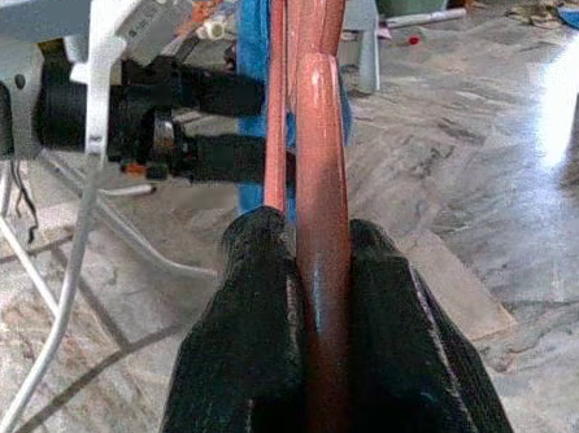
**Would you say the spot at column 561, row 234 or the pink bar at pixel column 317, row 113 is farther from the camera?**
The spot at column 561, row 234.

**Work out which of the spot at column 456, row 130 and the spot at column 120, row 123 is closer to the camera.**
The spot at column 120, row 123.

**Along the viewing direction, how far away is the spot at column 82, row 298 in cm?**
Approx. 113.9cm.

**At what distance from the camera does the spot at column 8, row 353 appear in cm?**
Approx. 103.6cm.

